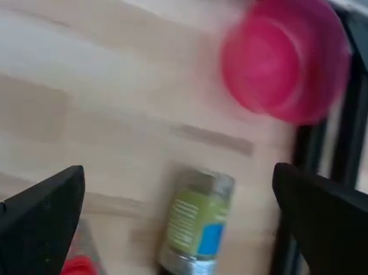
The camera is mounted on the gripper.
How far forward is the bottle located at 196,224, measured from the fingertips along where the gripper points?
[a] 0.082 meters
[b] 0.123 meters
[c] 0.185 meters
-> a
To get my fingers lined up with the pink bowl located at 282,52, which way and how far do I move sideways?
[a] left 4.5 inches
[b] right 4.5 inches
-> b
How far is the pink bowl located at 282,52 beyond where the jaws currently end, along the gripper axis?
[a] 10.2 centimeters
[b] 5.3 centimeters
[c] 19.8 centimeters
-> c
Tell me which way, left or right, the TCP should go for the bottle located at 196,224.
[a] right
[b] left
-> a
